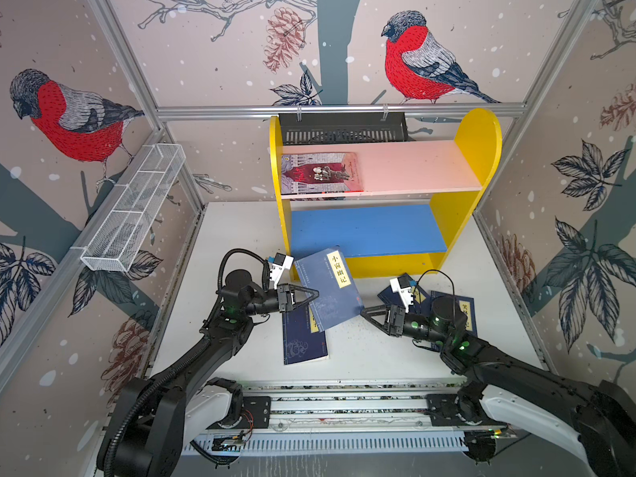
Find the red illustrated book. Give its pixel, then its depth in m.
(301, 173), 0.717 m
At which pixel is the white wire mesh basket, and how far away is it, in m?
(146, 185), 0.854 m
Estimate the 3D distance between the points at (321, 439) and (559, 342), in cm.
71.8
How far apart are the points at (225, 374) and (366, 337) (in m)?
0.413
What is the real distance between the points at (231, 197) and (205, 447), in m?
0.857
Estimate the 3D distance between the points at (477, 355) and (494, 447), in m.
0.310
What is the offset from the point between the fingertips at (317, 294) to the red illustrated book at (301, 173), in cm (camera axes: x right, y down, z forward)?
-3.9, -30.1, -1.6
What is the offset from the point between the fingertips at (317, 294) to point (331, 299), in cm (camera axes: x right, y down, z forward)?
3.3, 1.4, -0.2
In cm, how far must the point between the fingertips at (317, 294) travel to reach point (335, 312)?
6.2
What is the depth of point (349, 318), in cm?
72.0
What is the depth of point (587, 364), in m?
0.740
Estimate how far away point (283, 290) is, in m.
0.682
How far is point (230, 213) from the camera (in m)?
1.210
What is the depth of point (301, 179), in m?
0.707
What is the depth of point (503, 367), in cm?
54.9
